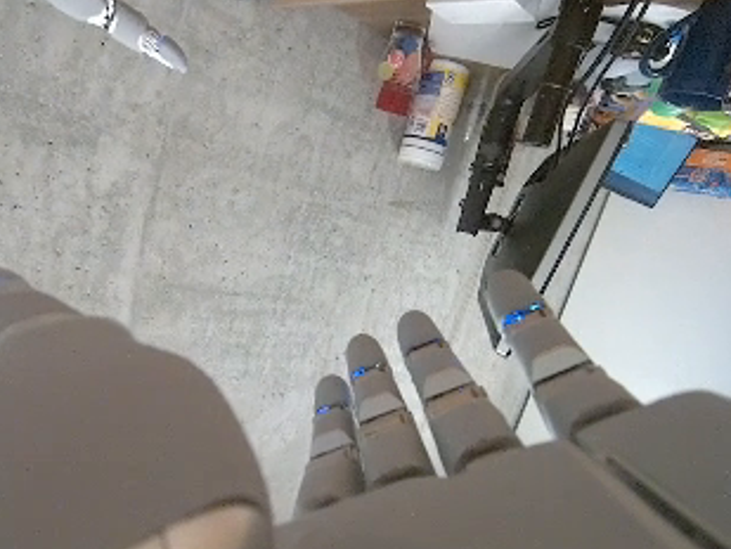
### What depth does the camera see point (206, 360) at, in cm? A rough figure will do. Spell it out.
One hundred ten centimetres.

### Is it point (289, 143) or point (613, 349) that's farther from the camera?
Point (613, 349).

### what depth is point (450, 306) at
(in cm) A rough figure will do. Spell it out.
One hundred seventy-nine centimetres.

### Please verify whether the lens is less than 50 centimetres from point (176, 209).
No.

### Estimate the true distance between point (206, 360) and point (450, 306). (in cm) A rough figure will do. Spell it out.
Ninety-two centimetres.

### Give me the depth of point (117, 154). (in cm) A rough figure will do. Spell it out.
Eighty-five centimetres.

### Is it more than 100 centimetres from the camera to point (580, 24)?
No.

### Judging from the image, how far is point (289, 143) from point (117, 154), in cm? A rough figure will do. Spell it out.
Thirty-seven centimetres.

